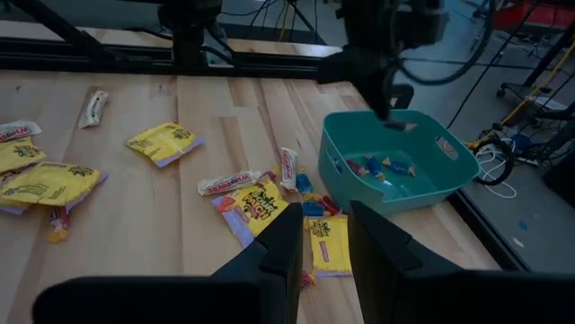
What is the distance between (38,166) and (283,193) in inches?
11.28

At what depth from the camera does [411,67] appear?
3.06m

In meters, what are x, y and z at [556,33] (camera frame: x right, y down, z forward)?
(3.100, -1.512, 3.388)

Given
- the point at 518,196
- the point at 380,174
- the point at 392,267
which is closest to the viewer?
the point at 392,267

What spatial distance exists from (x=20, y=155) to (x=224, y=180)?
0.23m

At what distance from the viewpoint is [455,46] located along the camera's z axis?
364.6cm

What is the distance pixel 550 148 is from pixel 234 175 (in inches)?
105.02

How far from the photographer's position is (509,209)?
175.2cm

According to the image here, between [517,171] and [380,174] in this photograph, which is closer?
[380,174]

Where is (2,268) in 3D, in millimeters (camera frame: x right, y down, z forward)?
(-262, 95, 265)

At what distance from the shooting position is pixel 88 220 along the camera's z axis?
0.31 m

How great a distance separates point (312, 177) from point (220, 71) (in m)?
0.30

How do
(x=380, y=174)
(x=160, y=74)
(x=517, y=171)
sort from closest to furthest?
(x=380, y=174) → (x=160, y=74) → (x=517, y=171)

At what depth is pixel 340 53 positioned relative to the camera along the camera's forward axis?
30.6 cm

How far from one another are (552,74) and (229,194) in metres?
3.58

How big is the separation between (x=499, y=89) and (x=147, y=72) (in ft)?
11.22

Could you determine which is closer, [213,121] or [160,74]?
[213,121]

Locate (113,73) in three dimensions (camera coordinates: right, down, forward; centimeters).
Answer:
(-31.3, -16.0, 51.4)

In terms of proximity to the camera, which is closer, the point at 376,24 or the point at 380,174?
the point at 376,24

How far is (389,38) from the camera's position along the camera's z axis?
0.33 meters

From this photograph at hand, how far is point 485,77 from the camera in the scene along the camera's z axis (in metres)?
3.25

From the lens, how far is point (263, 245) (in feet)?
0.23

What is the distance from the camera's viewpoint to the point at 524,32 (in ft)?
11.28
